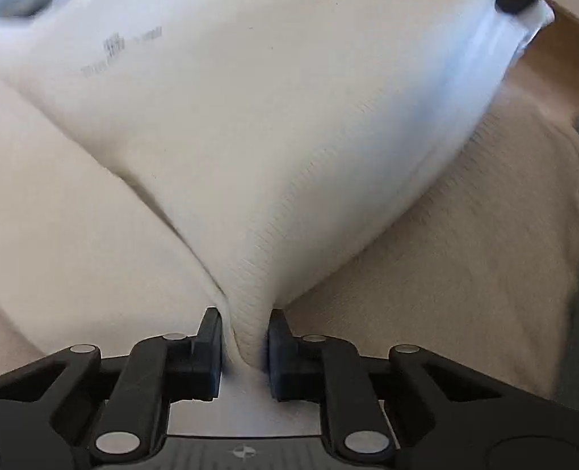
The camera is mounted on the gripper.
Which object lies further away from the lens, the surface at (13, 113) or the surface at (458, 381)?
surface at (13, 113)
In terms of distance from the camera, by what margin does the surface at (82, 66) exceed the surface at (374, 431), in meters? Roughly is fine. Just the number.
0.20
Which object, the surface at (368, 381) or the surface at (184, 16), has more distance to the camera?
surface at (184, 16)
Is the surface at (8, 190) out past 0.1 metres from the camera?
Yes.
The surface at (8, 190) to the surface at (82, 66), how far, in meters? Roughly is fine. Just the number.
0.12
Estimate the real-world distance between the surface at (374, 431) and the surface at (13, 113). Answer in meters. Roughly is fine. Just the number.
0.28
